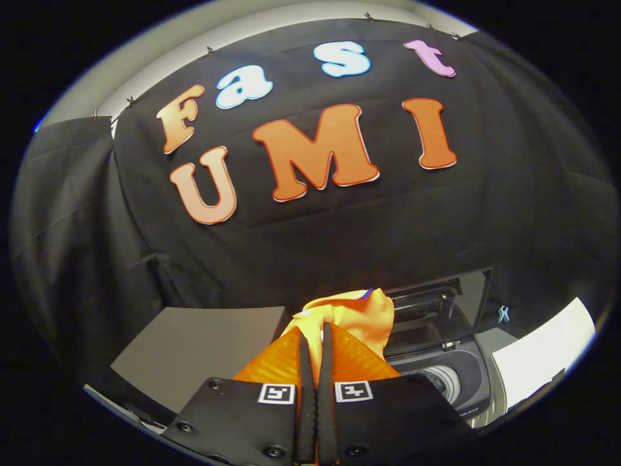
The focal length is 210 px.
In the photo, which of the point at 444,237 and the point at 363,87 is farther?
the point at 444,237

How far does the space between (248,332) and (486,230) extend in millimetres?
980

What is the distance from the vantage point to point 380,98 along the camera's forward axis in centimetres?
56.6

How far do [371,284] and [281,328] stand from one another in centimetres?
58.1

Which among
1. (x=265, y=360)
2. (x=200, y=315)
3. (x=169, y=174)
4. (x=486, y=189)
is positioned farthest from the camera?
(x=169, y=174)

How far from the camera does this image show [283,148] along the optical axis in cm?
67.3

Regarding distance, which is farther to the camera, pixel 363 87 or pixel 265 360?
pixel 363 87

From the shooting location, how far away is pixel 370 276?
2.712ft

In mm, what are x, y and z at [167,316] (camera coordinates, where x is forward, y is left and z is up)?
(423, 379, -247)

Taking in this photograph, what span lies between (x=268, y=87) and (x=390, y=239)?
81.3 cm

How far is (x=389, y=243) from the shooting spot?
2.523ft

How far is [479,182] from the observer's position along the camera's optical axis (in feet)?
2.061

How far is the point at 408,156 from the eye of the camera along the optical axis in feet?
2.101

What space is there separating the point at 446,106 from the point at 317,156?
0.571 metres

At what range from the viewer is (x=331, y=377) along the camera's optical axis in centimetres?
7.3

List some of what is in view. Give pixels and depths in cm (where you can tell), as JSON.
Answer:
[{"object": "white panel", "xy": [543, 353]}, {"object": "orange-yellow cloth", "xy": [358, 317]}, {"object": "washing machine", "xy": [464, 382]}, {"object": "flat grey tabletop", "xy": [200, 349], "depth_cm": 30.5}]

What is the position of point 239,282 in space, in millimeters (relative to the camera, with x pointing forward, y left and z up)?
(936, 336, -265)

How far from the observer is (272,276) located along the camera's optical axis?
0.890 metres
